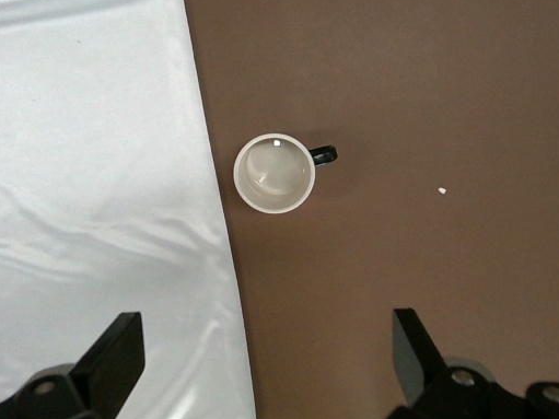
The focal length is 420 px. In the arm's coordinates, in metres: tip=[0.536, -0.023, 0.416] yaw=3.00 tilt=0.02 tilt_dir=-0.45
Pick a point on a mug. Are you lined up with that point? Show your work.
Mug: pixel (274, 166)
Going straight down, the gripper lands at: (292, 173)
Offset right in the picture ~ -0.026 m
Offset up in the picture ~ 0.009 m
Picture right, in the arm's axes = (cos(yaw), sin(yaw)) = (cos(3.00), sin(3.00)) = (-0.990, 0.141)
Picture up, in the arm's axes = (-sin(yaw), cos(yaw)) = (-0.141, -0.990)
Move = offset right * picture right + offset up * picture up = -0.026 * (-0.990, 0.141) + 0.009 * (-0.141, -0.990) = (0.024, -0.013) m
New position = tip + move = (0.536, -0.023) + (0.024, -0.013) = (0.560, -0.036) m
Distance to move = sqrt(0.024**2 + (-0.013)**2) = 0.027 m
Lined up (within 0.02 m)? 0.027 >= 0.02, so no
